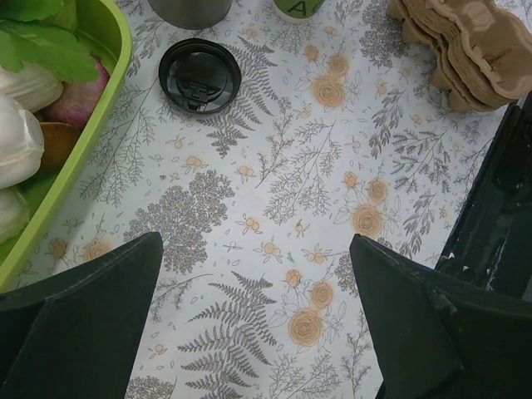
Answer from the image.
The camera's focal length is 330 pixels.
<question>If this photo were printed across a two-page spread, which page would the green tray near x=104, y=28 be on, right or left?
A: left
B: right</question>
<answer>A</answer>
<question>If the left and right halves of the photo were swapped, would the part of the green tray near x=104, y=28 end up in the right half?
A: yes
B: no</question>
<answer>A</answer>
